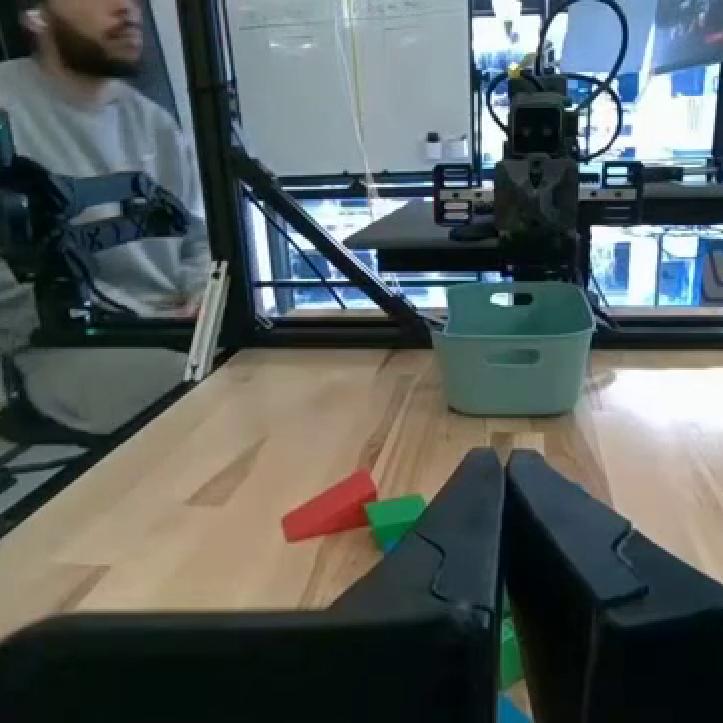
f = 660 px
the teal bin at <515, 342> or the green block at <394, 513> closer to end-of-arm tool ... green block
the red block at <332, 515> forward offset from the fingertips along the gripper's axis (centimeters) ... 26.8
finger alignment to the red block at <332, 515> (centimeters) ... left: 8.4 and down: 18.6
